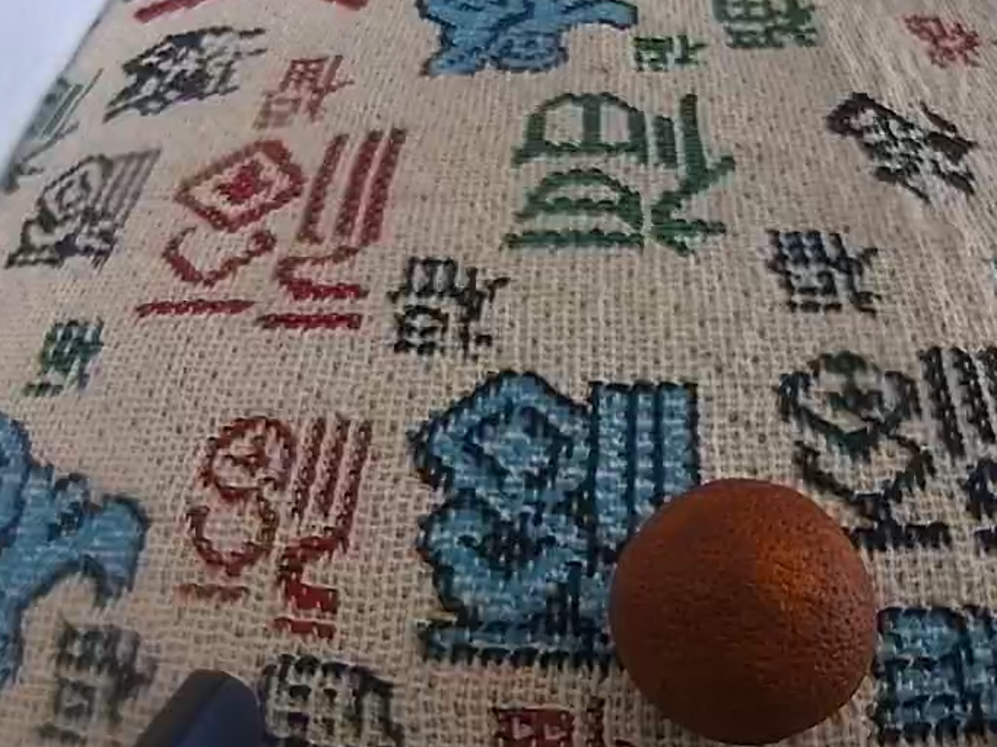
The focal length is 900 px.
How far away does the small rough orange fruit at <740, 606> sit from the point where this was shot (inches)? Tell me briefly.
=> In camera coordinates, the small rough orange fruit at <740, 606> has a depth of 3.7 inches.
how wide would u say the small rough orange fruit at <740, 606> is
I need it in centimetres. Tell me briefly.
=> Edge to edge, the small rough orange fruit at <740, 606> spans 3.0 centimetres.
